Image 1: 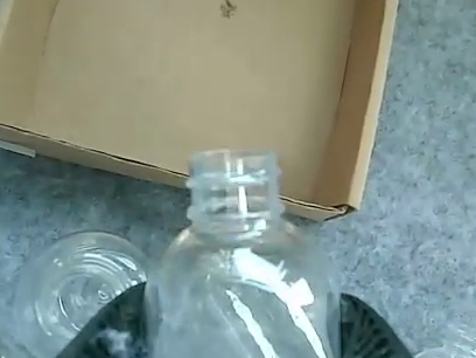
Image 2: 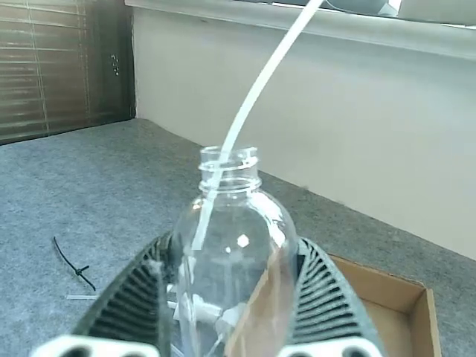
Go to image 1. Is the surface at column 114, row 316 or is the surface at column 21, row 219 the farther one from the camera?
the surface at column 21, row 219

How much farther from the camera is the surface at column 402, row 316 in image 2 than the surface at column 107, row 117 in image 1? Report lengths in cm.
9.9 centimetres

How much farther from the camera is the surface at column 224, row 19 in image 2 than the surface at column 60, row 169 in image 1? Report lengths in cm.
33.6 centimetres

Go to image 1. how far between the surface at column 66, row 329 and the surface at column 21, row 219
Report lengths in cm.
~5.1 centimetres

